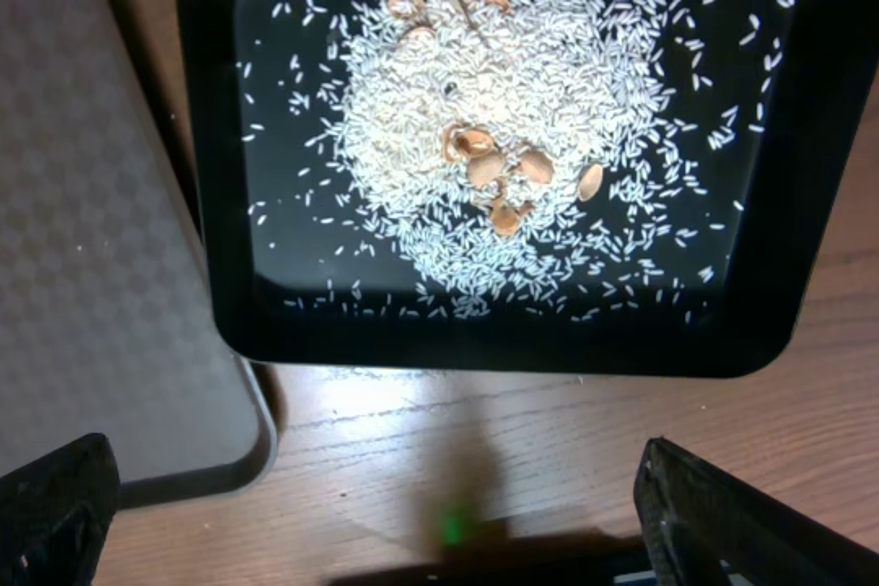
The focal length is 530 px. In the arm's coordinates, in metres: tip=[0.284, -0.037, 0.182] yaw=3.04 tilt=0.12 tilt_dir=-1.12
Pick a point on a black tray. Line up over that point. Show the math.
Black tray: at (774, 173)
Spot straight below the gripper: (394, 239)
Error right in the picture ~ 0.176 m
Error up in the picture ~ 0.038 m
Picture right, in the arm's axes = (cos(yaw), sin(yaw)) = (cos(3.04), sin(3.04)) = (-0.995, 0.101)
Picture up, in the arm's axes = (-sin(yaw), cos(yaw)) = (-0.101, -0.995)
Move = error right * picture right + error up * picture up = 0.176 * (-0.995, 0.101) + 0.038 * (-0.101, -0.995) = (-0.179, -0.020) m
Target = tip + move = (0.284, -0.037) + (-0.179, -0.020) = (0.105, -0.057) m
Distance to move = sqrt((-0.179)**2 + (-0.020)**2) = 0.180 m
Lined up before moving (within 0.02 m)? 0.180 >= 0.02, so no
